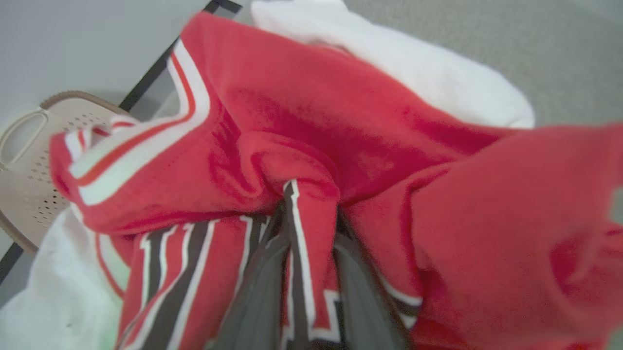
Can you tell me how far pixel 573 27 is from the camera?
0.535ft

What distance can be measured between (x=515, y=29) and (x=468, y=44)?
4.2cm

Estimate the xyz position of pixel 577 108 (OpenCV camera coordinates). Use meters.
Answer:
(0.162, -0.036, 0.137)

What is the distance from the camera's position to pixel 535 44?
155 millimetres

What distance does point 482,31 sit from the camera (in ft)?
0.52

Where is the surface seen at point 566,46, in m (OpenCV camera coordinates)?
(0.177, -0.083, 0.155)

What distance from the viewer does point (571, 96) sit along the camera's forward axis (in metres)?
0.14

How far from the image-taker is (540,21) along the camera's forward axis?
0.16 meters

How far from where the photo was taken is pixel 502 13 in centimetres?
16.5

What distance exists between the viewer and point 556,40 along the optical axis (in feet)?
0.52

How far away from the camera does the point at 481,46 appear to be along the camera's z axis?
153 millimetres

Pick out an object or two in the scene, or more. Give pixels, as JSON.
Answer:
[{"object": "beige perforated basket", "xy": [29, 165]}, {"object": "garment", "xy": [340, 121]}]
